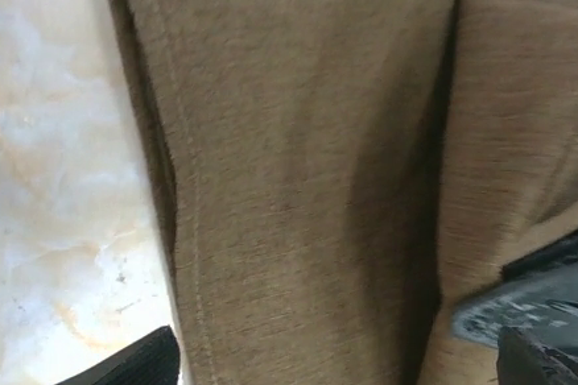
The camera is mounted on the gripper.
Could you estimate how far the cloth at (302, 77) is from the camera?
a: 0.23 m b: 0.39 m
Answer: a
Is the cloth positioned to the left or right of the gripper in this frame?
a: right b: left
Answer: b
